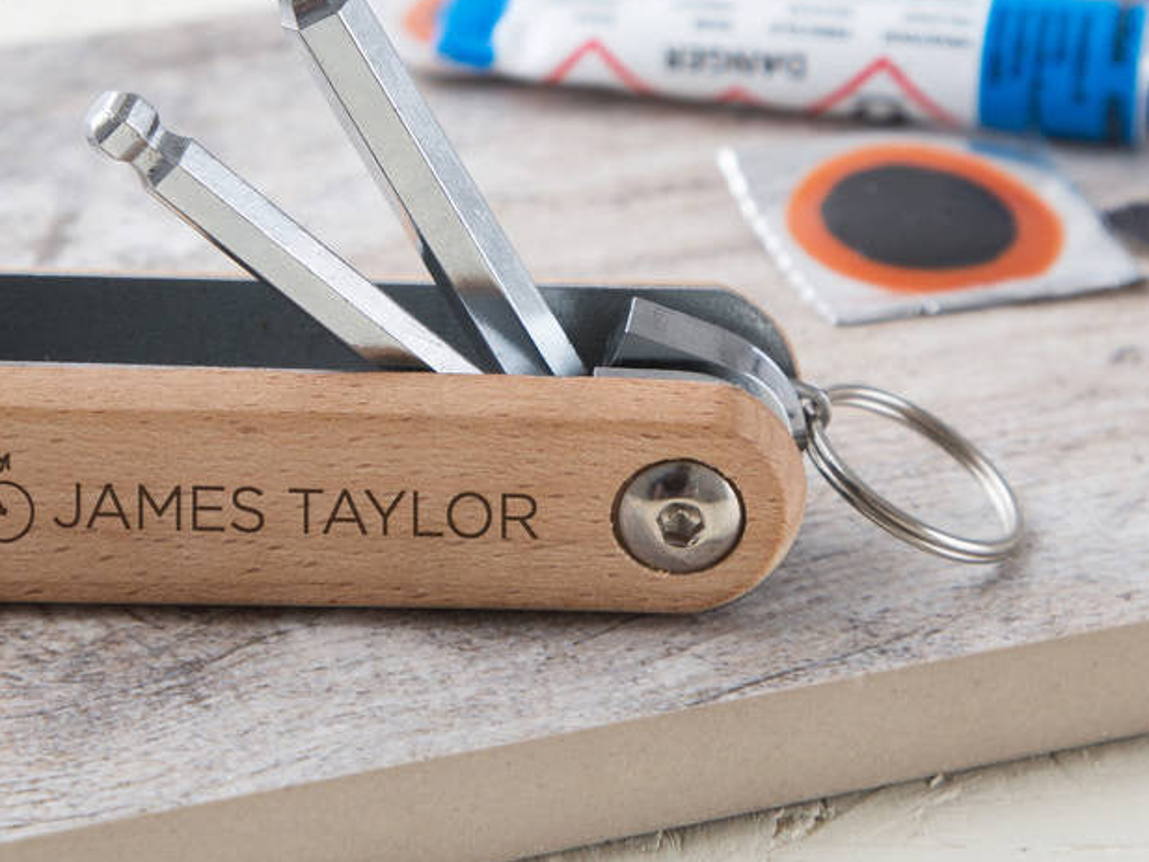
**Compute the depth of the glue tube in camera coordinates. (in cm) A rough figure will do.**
38

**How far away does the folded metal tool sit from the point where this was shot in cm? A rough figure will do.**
29

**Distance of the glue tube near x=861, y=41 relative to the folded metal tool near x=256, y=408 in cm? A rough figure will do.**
11

